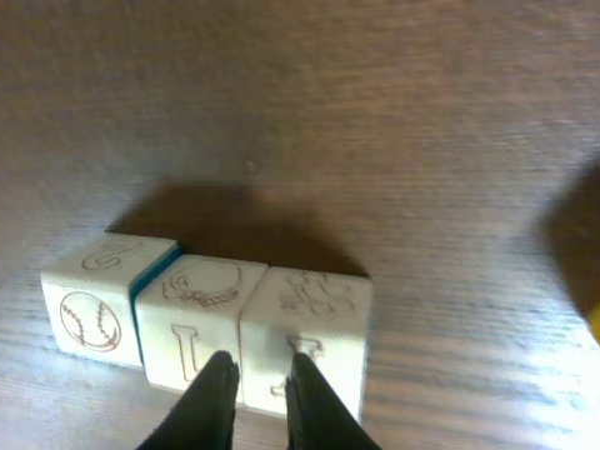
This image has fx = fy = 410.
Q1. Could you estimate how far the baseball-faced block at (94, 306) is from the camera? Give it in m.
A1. 0.107 meters

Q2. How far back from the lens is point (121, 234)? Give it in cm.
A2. 13.6 centimeters

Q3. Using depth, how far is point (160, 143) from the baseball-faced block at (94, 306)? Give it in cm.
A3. 5.2 centimeters

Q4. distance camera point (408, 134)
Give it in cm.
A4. 10.6 centimeters

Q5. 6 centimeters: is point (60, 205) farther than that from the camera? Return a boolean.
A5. True

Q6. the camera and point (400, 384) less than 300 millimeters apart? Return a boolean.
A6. True

